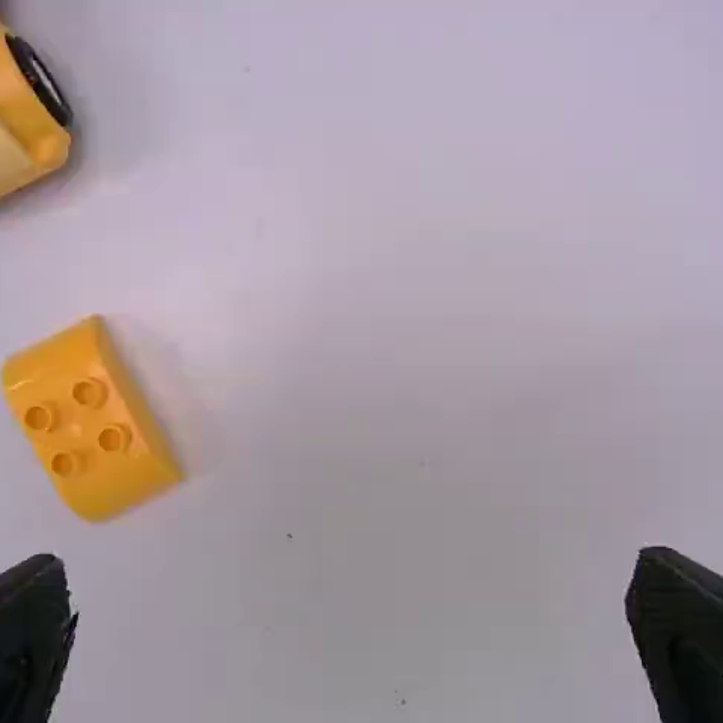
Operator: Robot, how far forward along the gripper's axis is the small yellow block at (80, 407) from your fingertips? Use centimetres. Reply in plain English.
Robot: Looks like 8.2 centimetres.
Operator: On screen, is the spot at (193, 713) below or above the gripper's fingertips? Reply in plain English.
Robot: In the 2D image, the spot at (193, 713) is below the gripper's fingertips.
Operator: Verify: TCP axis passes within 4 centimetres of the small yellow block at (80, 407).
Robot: nope
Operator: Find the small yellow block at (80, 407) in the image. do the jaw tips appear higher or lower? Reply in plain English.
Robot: In the image, the jaw tips appear lower than the small yellow block at (80, 407).
